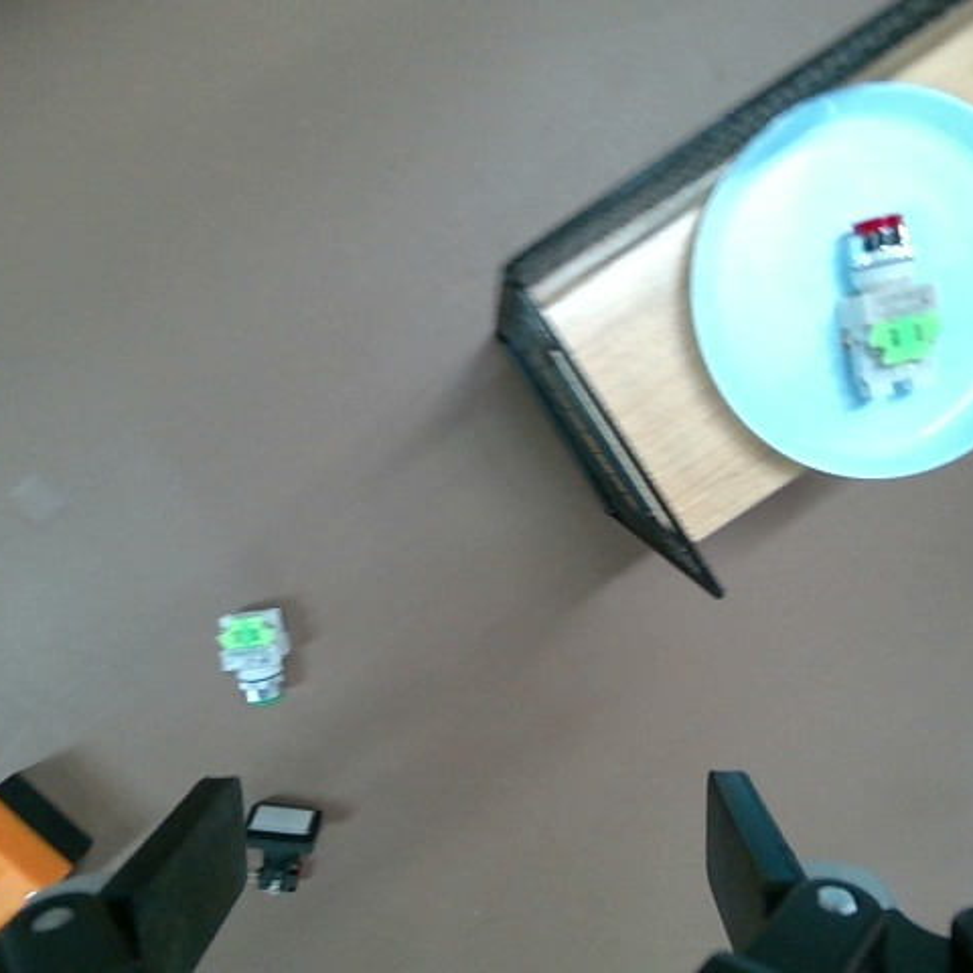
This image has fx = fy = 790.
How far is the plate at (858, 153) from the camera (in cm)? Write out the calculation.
Actual size ≈ 18.5 cm
Opposite edges: (878, 84), (878, 477)
Size in the image = 477 - 84 = 393 px
Depth = focal length · actual size / size in the image = 790 · 18.5 / 393 = 37.2 cm
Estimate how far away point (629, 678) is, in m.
0.576
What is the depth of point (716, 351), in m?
0.375
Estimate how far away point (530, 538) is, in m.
0.559
